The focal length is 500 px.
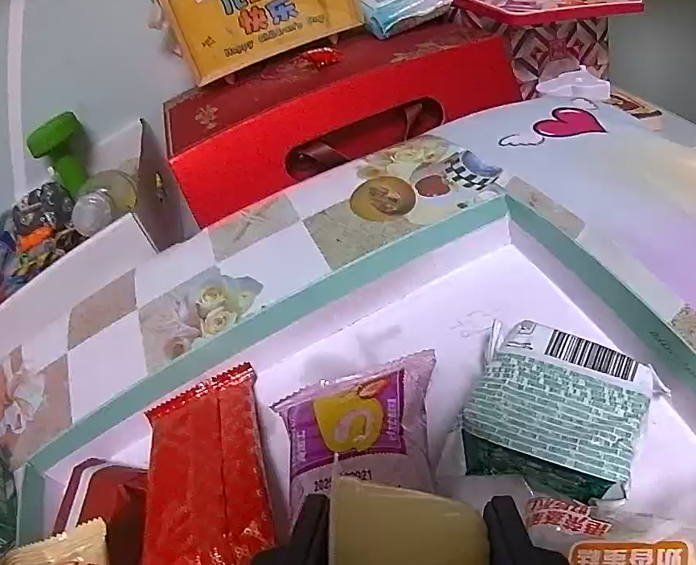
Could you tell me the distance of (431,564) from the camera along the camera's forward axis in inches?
3.63

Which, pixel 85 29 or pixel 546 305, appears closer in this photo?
pixel 546 305

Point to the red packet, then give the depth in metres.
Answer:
(210, 487), 0.174 metres

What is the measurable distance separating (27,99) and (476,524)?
688 millimetres

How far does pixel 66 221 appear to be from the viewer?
0.548 meters

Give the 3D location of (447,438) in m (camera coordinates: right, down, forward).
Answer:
(0.035, 0.055, 0.168)

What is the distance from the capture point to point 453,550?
94 millimetres

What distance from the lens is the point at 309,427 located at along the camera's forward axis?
6.50 inches

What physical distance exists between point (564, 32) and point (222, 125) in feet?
1.321

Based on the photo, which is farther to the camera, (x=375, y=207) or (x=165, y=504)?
(x=375, y=207)

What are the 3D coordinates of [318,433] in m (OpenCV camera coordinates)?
(-0.010, 0.050, 0.161)

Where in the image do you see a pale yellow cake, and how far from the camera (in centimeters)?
(403, 551), 9.3 centimeters

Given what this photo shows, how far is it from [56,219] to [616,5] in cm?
68.6

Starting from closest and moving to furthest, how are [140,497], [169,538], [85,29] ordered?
[169,538] → [140,497] → [85,29]

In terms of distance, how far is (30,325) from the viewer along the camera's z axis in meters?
0.354

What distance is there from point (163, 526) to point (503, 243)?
0.205 meters

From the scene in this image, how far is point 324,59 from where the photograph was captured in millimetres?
469

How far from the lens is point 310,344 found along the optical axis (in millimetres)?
240

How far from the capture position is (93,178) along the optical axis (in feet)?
1.491
